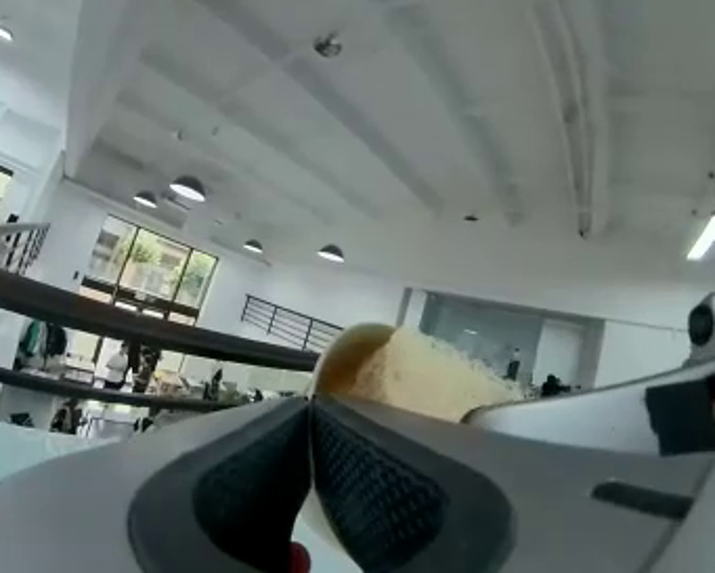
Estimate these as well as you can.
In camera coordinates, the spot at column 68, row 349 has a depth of 5207 mm.
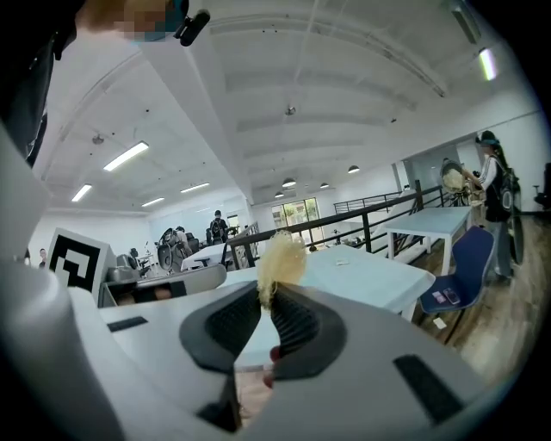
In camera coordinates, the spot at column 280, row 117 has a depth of 2889 mm.
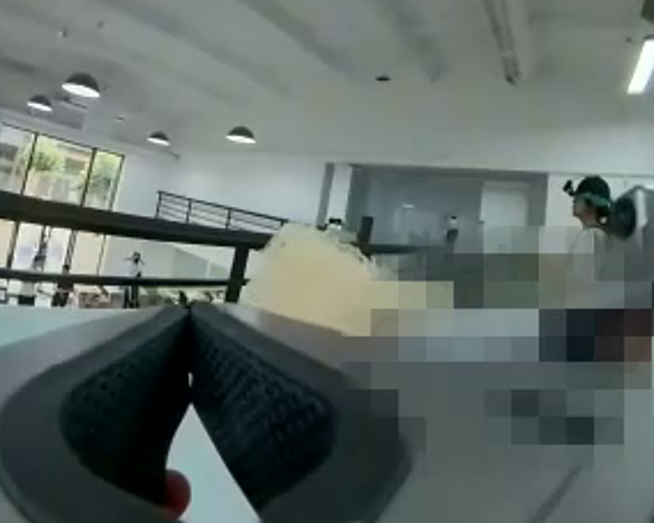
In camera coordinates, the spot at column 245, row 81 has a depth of 5730 mm.
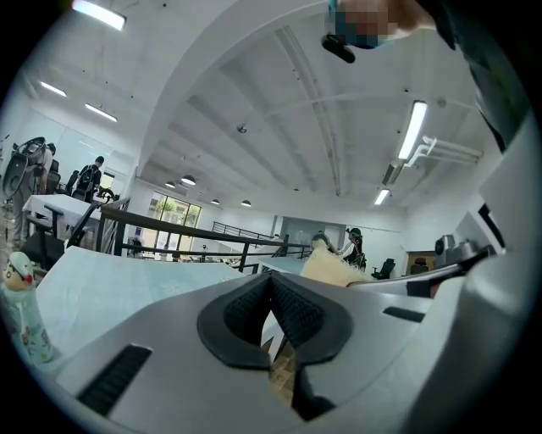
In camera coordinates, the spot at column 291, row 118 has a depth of 2387 mm.
